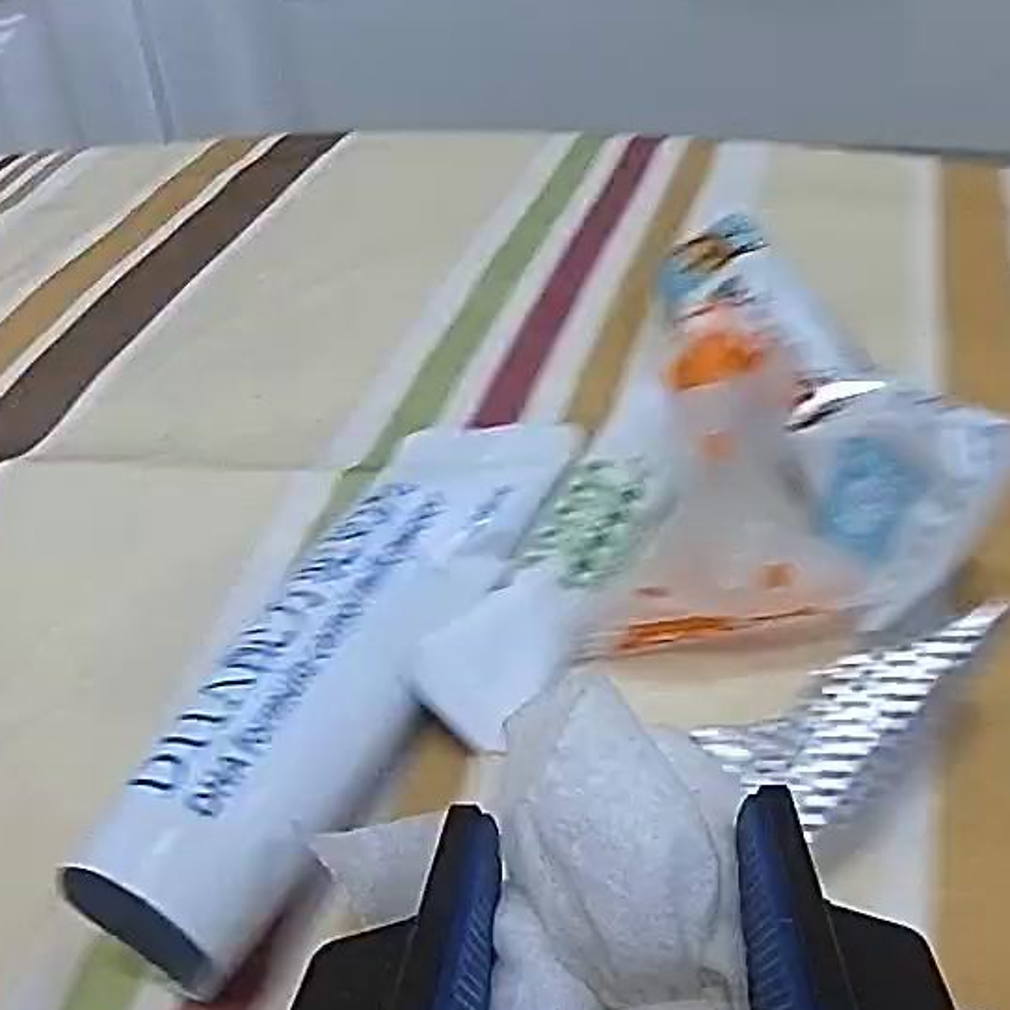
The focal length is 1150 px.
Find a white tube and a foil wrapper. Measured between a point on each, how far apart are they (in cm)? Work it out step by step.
White tube: pixel (294, 720), depth ≈ 16.1 cm
Foil wrapper: pixel (862, 720), depth ≈ 16.2 cm
Offset across the image ≈ 8.2 cm
Depth offset = 16.2 - 16.1 = 0.1 cm
Total distance = √(offset across the image² + depth offset²) = √(8.2² + 0.1²) = 8.2 cm
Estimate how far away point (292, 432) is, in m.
0.261
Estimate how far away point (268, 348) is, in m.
0.294
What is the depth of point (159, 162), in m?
0.421
